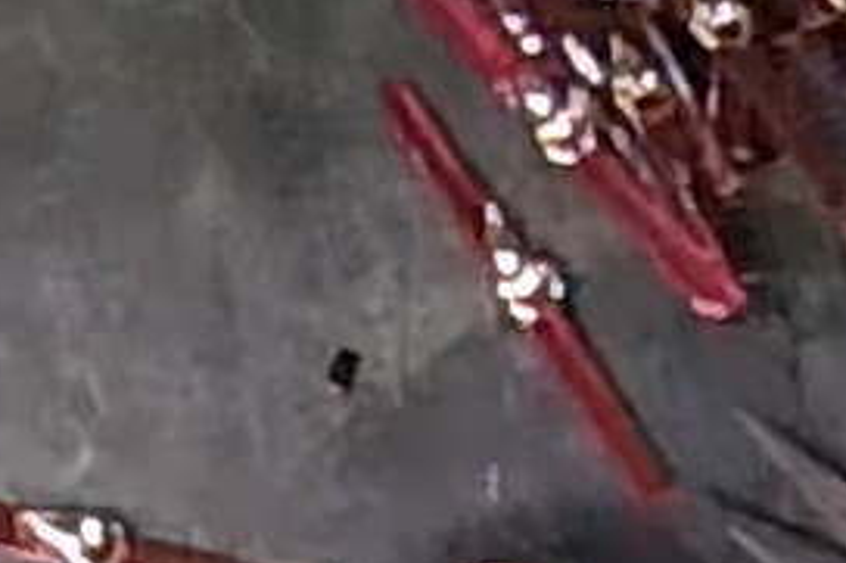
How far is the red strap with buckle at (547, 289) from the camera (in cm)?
63.6
